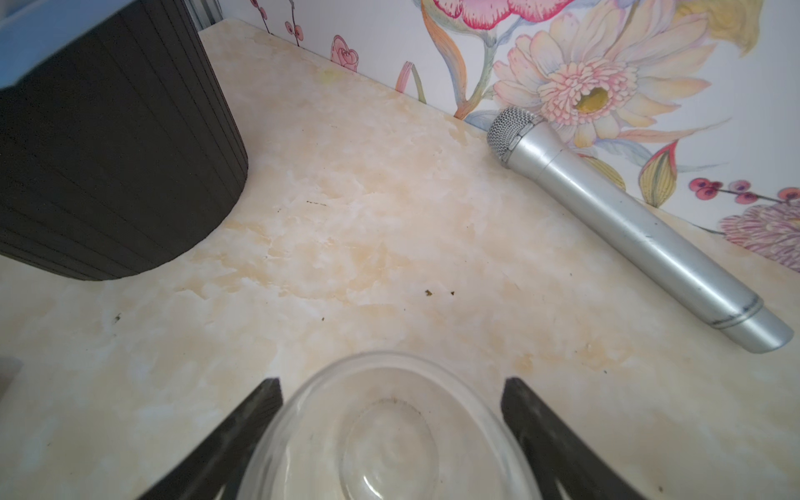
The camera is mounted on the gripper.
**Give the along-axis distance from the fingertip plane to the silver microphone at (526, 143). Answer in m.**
approximately 0.186 m

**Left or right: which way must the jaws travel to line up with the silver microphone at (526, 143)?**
right

